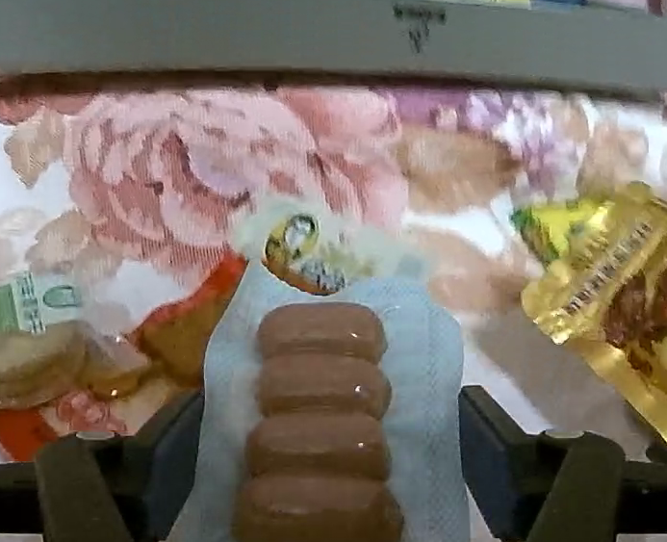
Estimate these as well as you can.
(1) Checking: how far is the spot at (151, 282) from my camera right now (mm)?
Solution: 274 millimeters
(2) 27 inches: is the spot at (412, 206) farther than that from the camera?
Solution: No
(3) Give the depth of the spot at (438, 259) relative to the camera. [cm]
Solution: 30.5 centimeters
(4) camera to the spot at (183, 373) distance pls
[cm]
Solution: 22.6 centimeters
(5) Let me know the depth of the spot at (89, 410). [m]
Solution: 0.218 meters
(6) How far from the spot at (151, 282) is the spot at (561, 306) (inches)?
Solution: 6.0 inches
